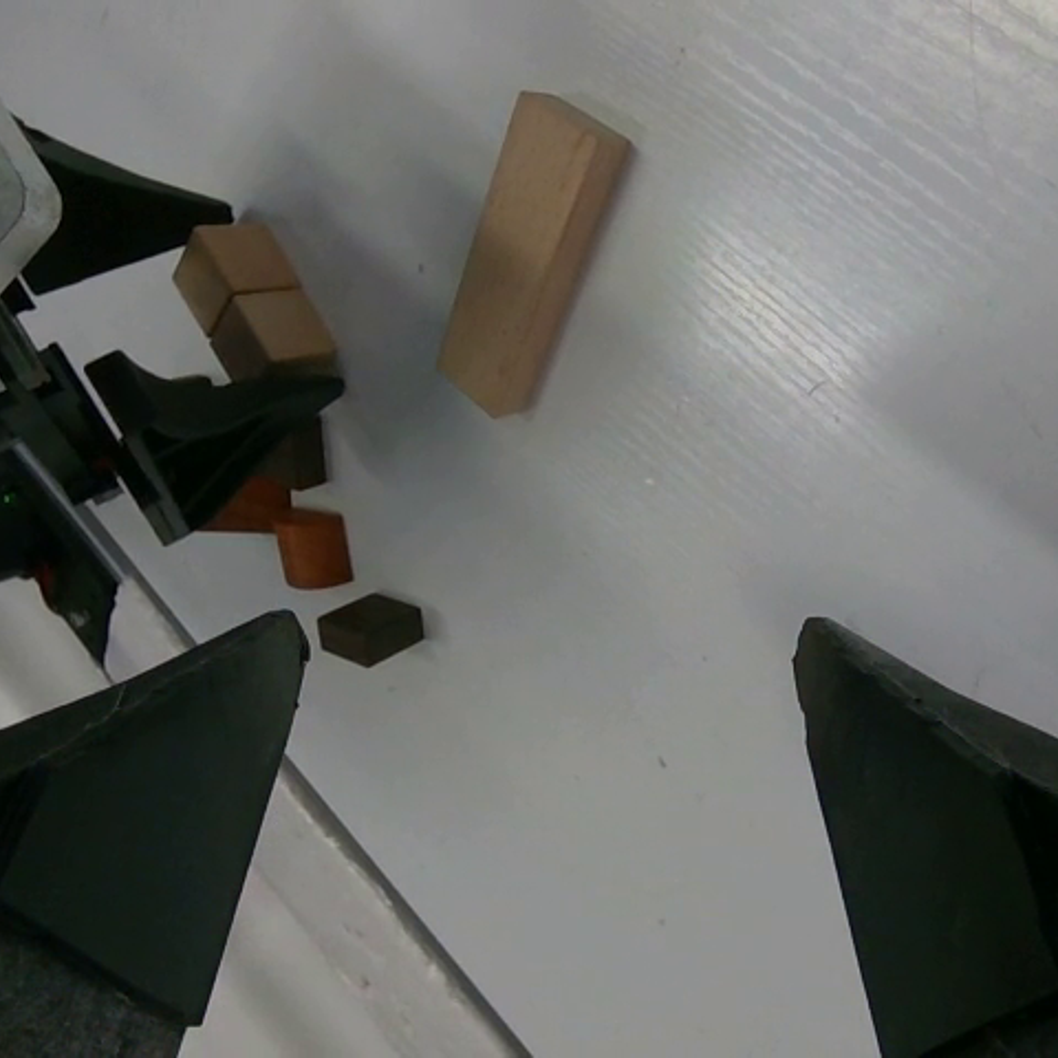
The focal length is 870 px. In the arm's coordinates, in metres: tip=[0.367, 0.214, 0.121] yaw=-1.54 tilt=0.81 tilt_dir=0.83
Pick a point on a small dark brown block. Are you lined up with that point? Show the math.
Small dark brown block: pixel (371, 629)
Spot straight below the gripper: (806, 485)
Offset right in the picture ≈ -0.158 m
Offset up in the picture ≈ -0.080 m
Picture right, in the arm's axes = (cos(yaw), sin(yaw)) = (cos(-1.54), sin(-1.54)) = (0.031, -1.000)
Picture up, in the arm's axes = (-sin(yaw), cos(yaw)) = (1.000, 0.031)
Move = offset right × picture right + offset up × picture up = -0.158 × (0.031, -1.000) + (-0.080) × (1.000, 0.031) = (-0.085, 0.156) m
Goal = tip + move = (0.367, 0.214) + (-0.085, 0.156) = (0.282, 0.370) m
Length of the move = √((-0.085)² + 0.156²) = 0.178 m
Lined up (within 0.02 m)? 0.178 ≥ 0.02, so no
